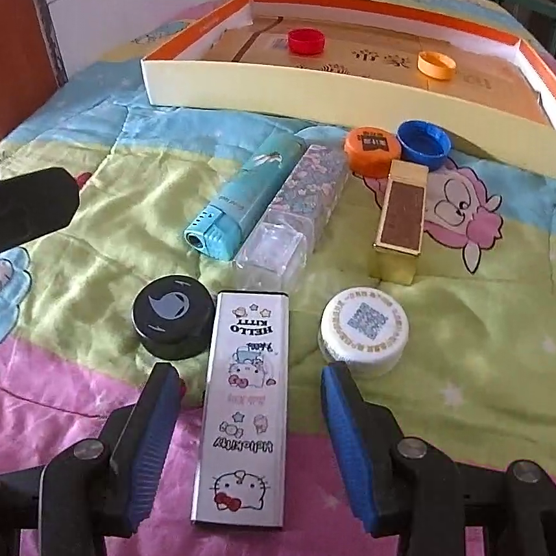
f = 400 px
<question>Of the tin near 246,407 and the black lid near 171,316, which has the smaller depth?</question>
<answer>The tin</answer>
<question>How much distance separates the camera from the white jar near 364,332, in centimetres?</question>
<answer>12.4 centimetres</answer>
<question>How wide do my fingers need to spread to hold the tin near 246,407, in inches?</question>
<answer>1.0 inches</answer>
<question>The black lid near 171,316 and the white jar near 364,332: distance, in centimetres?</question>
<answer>6.4 centimetres</answer>
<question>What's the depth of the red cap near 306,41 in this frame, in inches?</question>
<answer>10.7 inches</answer>
